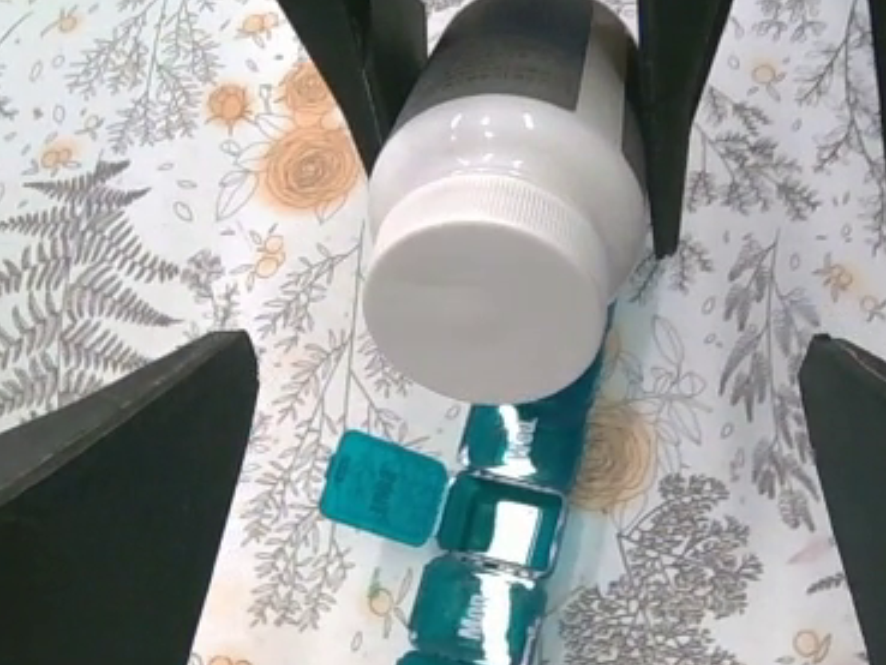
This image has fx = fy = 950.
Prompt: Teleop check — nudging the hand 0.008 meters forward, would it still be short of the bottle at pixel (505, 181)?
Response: yes

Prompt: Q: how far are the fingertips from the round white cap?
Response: 0.011 meters

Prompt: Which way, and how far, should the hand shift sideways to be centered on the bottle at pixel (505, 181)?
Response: 0.004 meters left

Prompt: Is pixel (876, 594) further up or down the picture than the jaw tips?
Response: down

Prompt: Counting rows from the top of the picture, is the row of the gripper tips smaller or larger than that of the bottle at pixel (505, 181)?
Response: larger

